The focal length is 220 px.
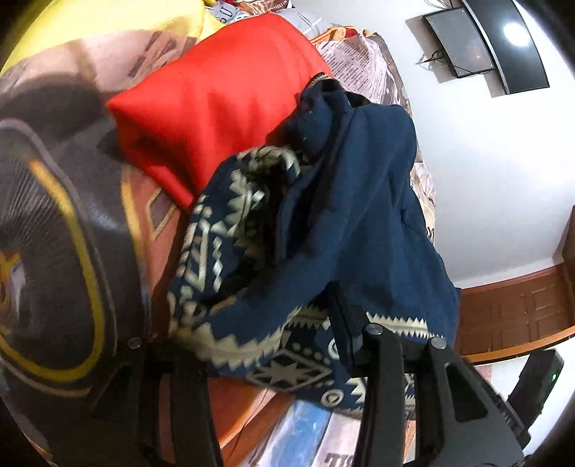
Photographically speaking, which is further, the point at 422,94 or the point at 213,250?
the point at 422,94

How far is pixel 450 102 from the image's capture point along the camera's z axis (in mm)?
859

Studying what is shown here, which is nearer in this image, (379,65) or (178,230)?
(178,230)

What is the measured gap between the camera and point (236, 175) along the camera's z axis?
0.311 feet

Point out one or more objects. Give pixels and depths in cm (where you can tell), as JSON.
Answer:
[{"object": "cloth", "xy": [323, 230], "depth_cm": 9.1}, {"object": "folded red garment", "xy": [223, 101], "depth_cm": 8.1}, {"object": "wooden door", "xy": [510, 309]}]

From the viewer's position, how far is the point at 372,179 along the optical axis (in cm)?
10.8

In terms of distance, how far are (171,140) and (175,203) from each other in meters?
0.031

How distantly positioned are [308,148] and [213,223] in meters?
0.060

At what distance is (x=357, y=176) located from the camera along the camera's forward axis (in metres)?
0.104

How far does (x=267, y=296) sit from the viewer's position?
8.1cm

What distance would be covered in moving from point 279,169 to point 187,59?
0.070m

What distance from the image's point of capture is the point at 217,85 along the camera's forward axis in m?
0.077

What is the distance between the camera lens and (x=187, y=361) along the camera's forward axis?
6.1 centimetres

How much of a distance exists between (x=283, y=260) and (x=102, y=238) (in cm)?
7.6

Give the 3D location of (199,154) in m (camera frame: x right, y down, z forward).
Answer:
(-0.038, -0.033, 0.084)

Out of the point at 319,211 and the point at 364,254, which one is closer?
the point at 319,211

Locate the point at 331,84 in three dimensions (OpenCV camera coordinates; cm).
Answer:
(3.0, -10.1, 12.5)

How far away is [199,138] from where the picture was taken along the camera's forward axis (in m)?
0.080
